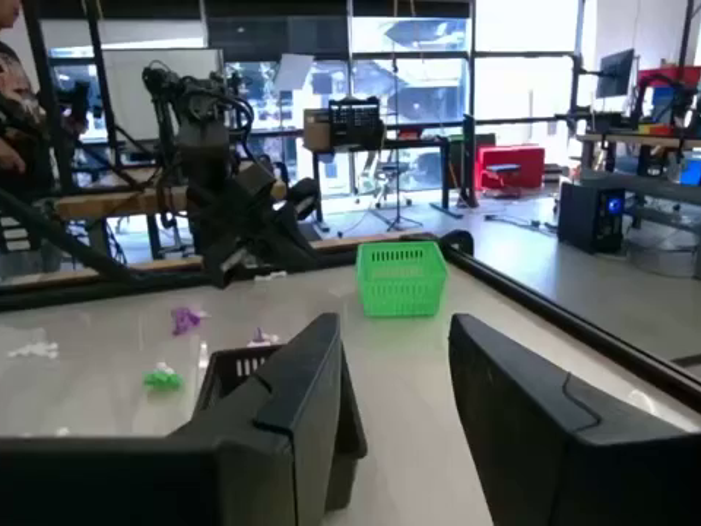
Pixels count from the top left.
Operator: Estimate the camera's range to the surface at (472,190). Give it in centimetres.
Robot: Looks like 430.0 centimetres.
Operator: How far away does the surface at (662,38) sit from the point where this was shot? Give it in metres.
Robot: Somewhere near 3.299 metres.
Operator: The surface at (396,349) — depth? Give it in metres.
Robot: About 0.490 metres.
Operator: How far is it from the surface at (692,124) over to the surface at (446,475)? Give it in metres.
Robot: About 2.846 metres apart.
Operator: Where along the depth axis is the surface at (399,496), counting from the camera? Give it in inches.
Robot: Its depth is about 12.2 inches.
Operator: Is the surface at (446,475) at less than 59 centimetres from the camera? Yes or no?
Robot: Yes
